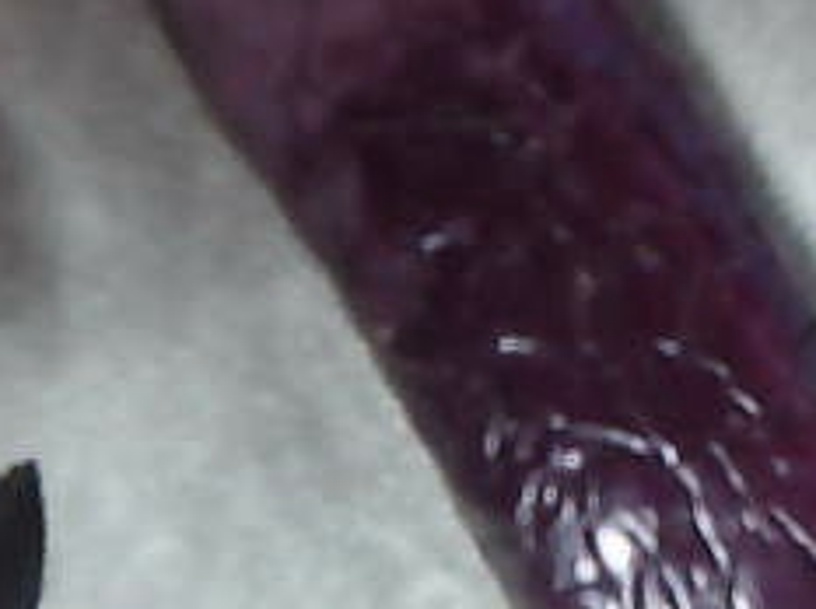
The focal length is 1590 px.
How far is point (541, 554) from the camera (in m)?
0.128
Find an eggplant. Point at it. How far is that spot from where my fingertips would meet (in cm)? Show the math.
Where the fingertips would meet: at (571, 512), depth ≈ 13.3 cm
Eggplant: at (548, 369), depth ≈ 12.5 cm
Ahead = object depth − fingertip depth = 12.5 − 13.3 = -0.8 cm
Right of the fingertips ≈ -0.2 cm
Down from the fingertips ≈ -1.3 cm
Distance = √(ahead² + right² + down²) = √((-0.8)² + (-0.2)² + (-1.3)²) = 1.5 cm
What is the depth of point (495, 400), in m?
0.126
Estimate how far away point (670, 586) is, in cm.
12.7
